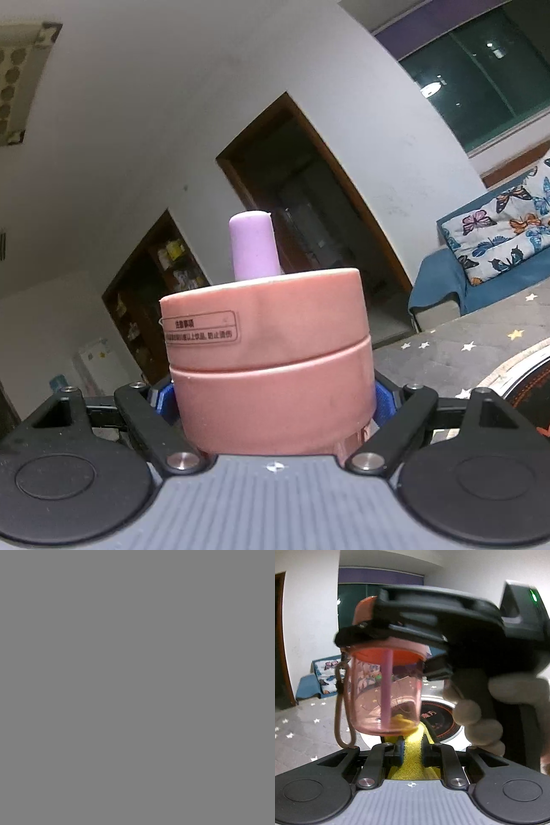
Let me know the depth of pixel (282, 699). In mm, please. Answer: 2319
What distance is there between pixel (410, 576) and the star-patterned table located at (284, 732) in mm? Answer: 3787
Is pixel (410, 576) farther from the camera than the star-patterned table located at (284, 732)? Answer: yep
Estimate how far from the lens pixel (284, 746) is. In mm, please. Answer: 281
Measure the straight-line distance from pixel (322, 644) to pixel (519, 806). In mm, please. Answer: 2238
